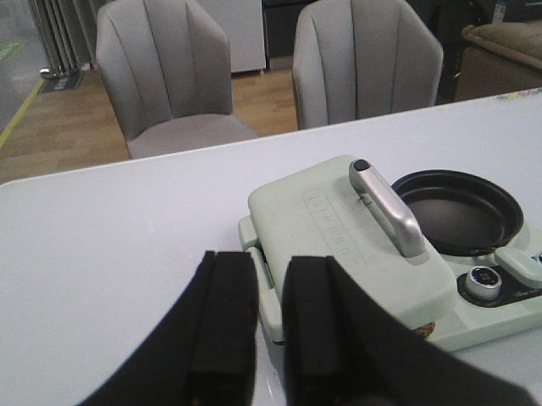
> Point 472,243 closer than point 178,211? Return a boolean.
True
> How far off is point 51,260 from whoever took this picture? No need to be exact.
62 cm
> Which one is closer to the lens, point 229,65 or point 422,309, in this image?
Point 422,309
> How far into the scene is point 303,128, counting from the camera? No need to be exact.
133 cm
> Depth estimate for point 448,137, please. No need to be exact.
85 cm
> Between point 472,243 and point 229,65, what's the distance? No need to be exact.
129 cm
